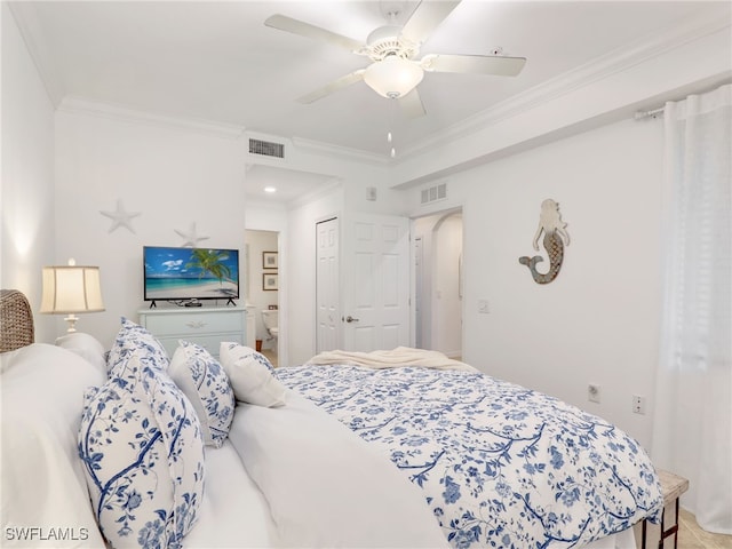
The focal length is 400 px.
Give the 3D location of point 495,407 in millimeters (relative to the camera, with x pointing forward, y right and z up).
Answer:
(1672, 539, -553)

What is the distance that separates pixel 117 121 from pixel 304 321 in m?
3.08

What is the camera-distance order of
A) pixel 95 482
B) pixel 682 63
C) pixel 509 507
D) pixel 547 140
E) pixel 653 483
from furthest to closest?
pixel 547 140, pixel 682 63, pixel 653 483, pixel 509 507, pixel 95 482

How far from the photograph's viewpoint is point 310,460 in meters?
1.15

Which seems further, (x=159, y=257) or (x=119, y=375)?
(x=159, y=257)

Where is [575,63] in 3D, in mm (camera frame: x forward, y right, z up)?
(2674, 1393, 1400)

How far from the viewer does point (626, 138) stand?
2.77 meters

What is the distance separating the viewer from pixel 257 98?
3189 millimetres

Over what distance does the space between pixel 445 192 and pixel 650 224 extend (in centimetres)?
201

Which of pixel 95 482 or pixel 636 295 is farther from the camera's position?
pixel 636 295

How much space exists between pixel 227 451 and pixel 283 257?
15.6ft

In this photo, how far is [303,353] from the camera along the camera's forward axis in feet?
18.0

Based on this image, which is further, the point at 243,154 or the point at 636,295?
the point at 243,154

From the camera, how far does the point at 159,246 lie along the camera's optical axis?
3.52 meters

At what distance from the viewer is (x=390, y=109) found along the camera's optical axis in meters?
3.37

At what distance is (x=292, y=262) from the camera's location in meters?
5.89

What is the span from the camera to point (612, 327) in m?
2.84

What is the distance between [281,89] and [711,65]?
8.79 feet

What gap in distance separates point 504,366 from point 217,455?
2.83m

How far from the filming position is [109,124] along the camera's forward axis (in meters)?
3.33

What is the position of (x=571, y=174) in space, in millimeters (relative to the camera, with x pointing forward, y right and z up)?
(3096, 1577, 769)

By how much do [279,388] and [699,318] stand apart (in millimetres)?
2435

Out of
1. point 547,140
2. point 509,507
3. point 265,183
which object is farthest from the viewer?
point 265,183
